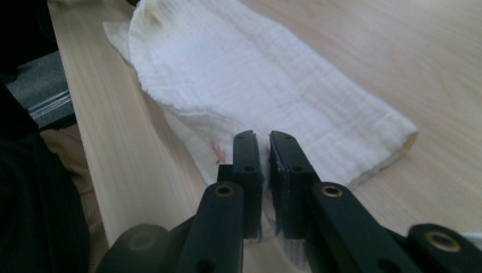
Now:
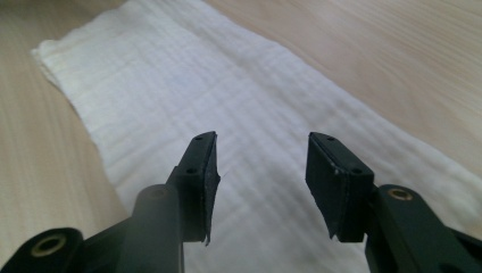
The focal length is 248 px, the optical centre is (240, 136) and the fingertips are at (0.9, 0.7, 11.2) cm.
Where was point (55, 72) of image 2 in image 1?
[120, 51]
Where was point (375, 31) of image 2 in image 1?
[409, 28]
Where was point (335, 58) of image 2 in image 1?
[368, 46]
